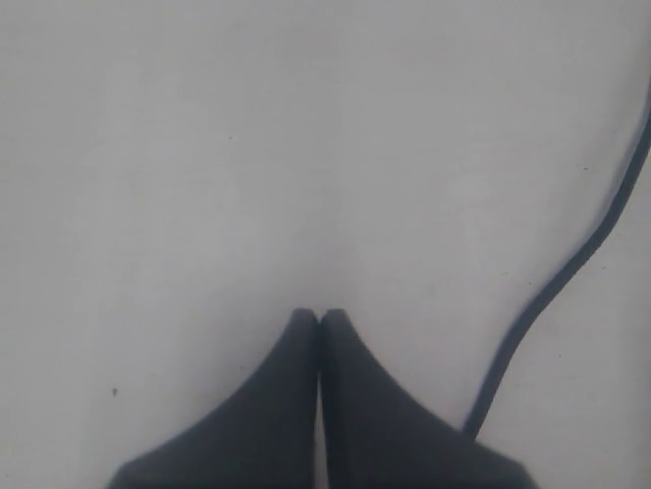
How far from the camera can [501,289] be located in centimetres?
27.0

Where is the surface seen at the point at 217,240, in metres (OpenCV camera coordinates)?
(-0.055, 0.010, 0.259)

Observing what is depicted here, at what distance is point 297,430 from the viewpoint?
6.6cm

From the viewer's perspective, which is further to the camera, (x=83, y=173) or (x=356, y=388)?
(x=83, y=173)

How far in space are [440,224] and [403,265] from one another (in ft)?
0.103

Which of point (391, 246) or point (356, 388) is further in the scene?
point (391, 246)

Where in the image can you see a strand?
(569, 270)

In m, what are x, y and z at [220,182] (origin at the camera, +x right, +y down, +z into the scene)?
(-0.055, -0.021, 0.265)

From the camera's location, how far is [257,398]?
77 millimetres

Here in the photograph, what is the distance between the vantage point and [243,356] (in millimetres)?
249

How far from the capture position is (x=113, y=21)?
279 mm

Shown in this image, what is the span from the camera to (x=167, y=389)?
0.242 metres

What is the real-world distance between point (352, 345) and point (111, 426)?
0.184m

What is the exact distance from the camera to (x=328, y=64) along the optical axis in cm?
28.7

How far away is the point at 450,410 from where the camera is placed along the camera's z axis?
25.4 cm

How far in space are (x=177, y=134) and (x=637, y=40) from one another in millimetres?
285

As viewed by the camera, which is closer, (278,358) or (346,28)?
(278,358)

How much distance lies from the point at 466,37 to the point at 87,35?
8.47 inches
